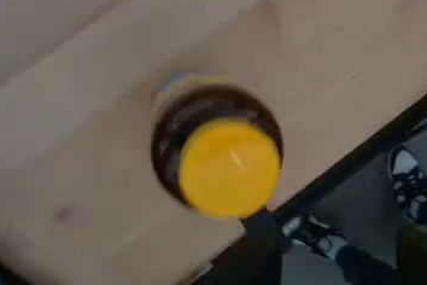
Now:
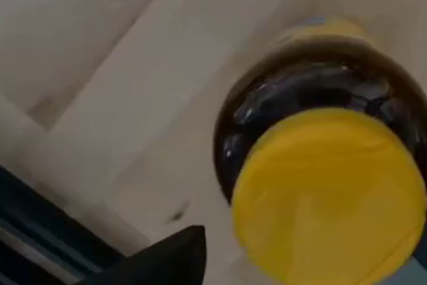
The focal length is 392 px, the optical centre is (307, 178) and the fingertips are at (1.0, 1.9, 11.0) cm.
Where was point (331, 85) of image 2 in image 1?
[227, 109]
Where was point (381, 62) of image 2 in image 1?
[253, 100]
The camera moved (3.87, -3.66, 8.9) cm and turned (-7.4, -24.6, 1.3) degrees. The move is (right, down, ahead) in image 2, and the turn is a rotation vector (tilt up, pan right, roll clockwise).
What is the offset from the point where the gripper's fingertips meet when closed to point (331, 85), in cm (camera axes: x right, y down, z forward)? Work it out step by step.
In image 1: (227, 109)
Lens distortion: small
Corrected for the turn = (227, 109) rotated by (7.4, 24.6, -1.3) degrees = (396, 54)
Parallax in x = 396 − 331 = 65 px
Pixels from centre = 396 − 307 = 89 px
Depth = (focal length × move right − pixels from centre × move ahead) / parallax = (392 × 3.87 − 89 × 8.9) / 65 = (1517.04 − 792.1) / 65 = 724.94 / 65 = 11.2 cm
Right of the camera = (x − centre x) × depth / focal length = (331 − 307) × 11.2 / 392 = 0.7 cm
Down from the camera = (y − centre y) × depth / focal length = (85 − 178) × 11.2 / 392 = -2.7 cm
Offset = (right, down, depth) − fingertips = (0.7, -2.7, 11.2) − (1.0, 1.9, 11.0) = (-0.3, -4.6, 0.2) cm
Is that point where the fingertips would close? no
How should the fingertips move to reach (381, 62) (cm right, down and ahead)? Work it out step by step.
In image 1: (253, 100)
Lens distortion: small
Corrected for the turn = (253, 100) rotated by (7.4, 24.6, -1.3) degrees = (424, 41)
Parallax in x = 424 − 381 = 43 px
Pixels from centre = 424 − 307 = 117 px
Depth = (focal length × move right − pixels from centre × move ahead) / parallax = (392 × 3.87 − 117 × 8.9) / 43 = (1517.04 − 1041.3) / 43 = 475.74 / 43 = 11.1 cm
Right of the camera = (x − centre x) × depth / focal length = (381 − 307) × 11.1 / 392 = 2.1 cm
Down from the camera = (y − centre y) × depth / focal length = (62 − 178) × 11.1 / 392 = -3.3 cm
Offset = (right, down, depth) − fingertips = (2.1, -3.3, 11.1) − (1.0, 1.9, 11.0) = (1.1, -5.2, 0.1) cm
Is that point where the fingertips would close? no
